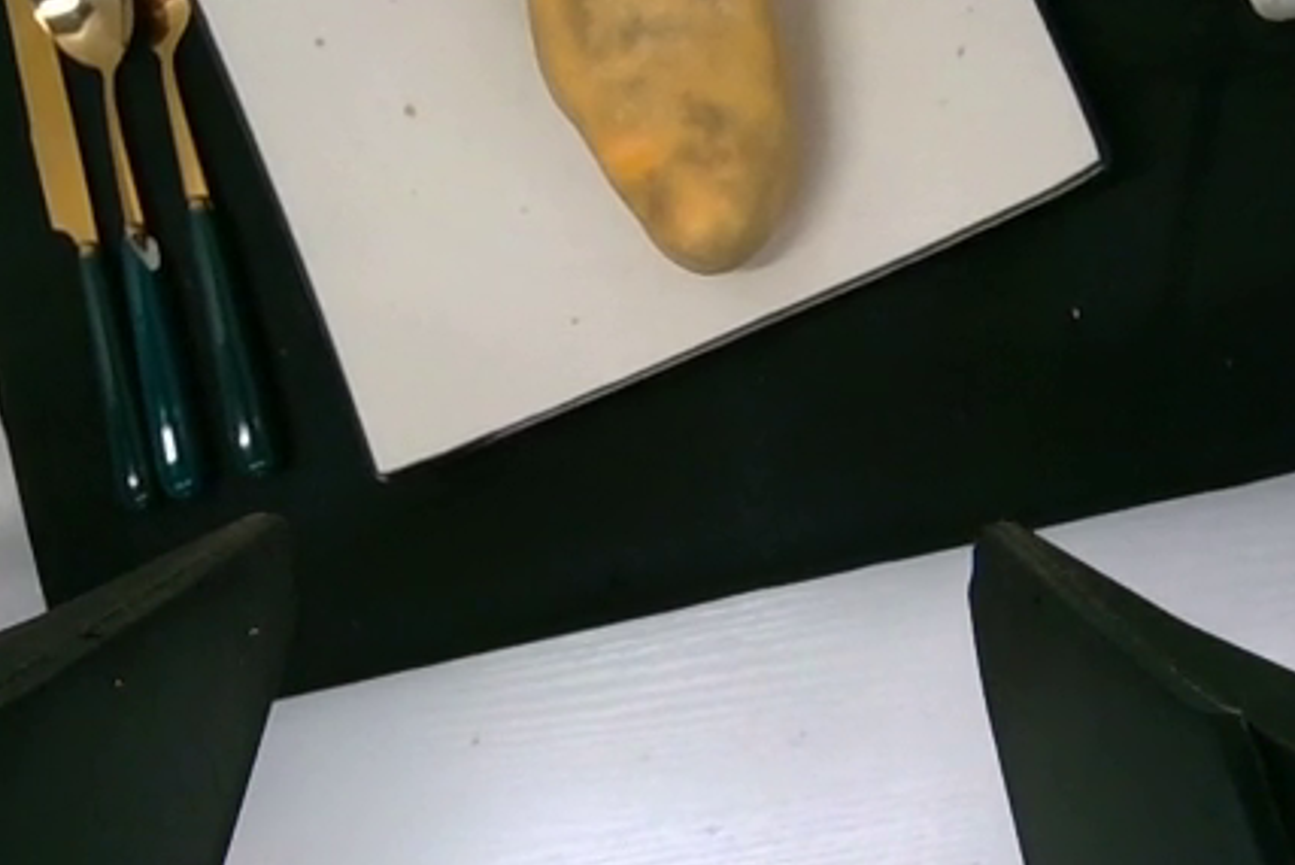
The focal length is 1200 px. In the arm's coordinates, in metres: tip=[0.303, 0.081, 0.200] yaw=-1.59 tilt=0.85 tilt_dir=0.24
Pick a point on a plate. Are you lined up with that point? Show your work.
Plate: at (495, 289)
Spot straight below the gripper: (838, 434)
Offset right in the image ≈ -0.095 m
Offset up in the image ≈ 0.038 m
Image right, in the arm's axes = (cos(yaw), sin(yaw)) = (cos(-1.59), sin(-1.59)) = (-0.019, -1.000)
Image up, in the arm's axes = (-sin(yaw), cos(yaw)) = (1.000, -0.019)
Move = offset right * image right + offset up * image up = -0.095 * (-0.019, -1.000) + 0.038 * (1.000, -0.019) = (0.040, 0.094) m
Goal = tip + move = (0.303, 0.081) + (0.040, 0.094) = (0.343, 0.175) m
Distance to move = sqrt(0.040^2 + 0.094^2) = 0.102 m
Lined up (within 0.02 m)? 0.102 >= 0.02, so no
